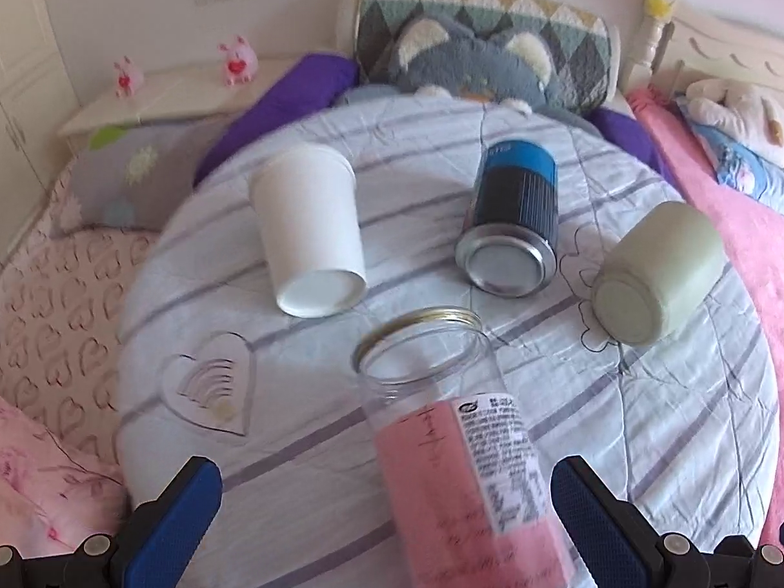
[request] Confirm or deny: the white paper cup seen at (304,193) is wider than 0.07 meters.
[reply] no
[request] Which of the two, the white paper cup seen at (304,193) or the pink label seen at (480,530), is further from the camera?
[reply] white paper cup
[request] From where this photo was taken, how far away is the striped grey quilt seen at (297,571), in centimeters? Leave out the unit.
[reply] 16.9
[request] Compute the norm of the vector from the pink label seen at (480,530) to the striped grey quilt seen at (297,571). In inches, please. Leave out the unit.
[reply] 3.9
